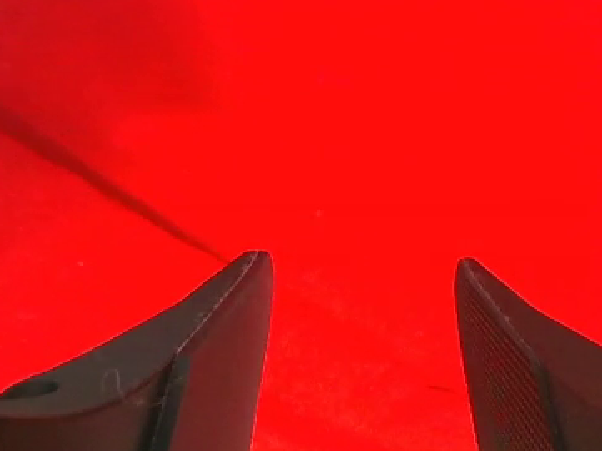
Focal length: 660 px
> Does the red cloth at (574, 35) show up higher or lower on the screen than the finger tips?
Higher.
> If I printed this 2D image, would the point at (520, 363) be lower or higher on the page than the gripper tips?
Lower.
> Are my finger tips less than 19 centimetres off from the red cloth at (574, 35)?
Yes.
